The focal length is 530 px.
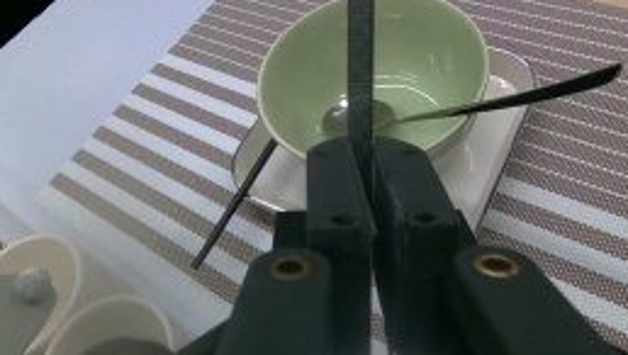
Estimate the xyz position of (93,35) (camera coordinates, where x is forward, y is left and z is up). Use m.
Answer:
(0.456, 0.193, 0.125)

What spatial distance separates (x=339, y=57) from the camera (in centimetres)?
32.0

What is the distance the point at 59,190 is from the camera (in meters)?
0.37

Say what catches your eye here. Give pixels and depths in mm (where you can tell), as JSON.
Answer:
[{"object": "green bowl", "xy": [410, 42], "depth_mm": 304}, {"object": "black chopstick", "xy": [361, 6]}, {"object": "spoon", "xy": [544, 91], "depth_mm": 204}]

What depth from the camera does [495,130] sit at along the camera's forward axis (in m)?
0.30

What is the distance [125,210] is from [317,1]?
21.3cm

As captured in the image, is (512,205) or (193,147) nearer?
(512,205)

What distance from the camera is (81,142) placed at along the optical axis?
38.7 cm

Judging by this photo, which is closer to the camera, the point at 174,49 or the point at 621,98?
the point at 621,98

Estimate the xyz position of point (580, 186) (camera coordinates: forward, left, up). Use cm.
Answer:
(27.9, -14.1, -0.4)

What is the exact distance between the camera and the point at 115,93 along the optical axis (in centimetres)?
40.8

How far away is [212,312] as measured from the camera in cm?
29.2

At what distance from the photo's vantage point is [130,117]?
38.8 cm

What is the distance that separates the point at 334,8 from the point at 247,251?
0.15 meters

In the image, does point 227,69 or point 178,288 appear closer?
point 178,288

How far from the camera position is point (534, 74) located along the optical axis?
305mm

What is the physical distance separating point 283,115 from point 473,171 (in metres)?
0.11

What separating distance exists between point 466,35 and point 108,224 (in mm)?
245
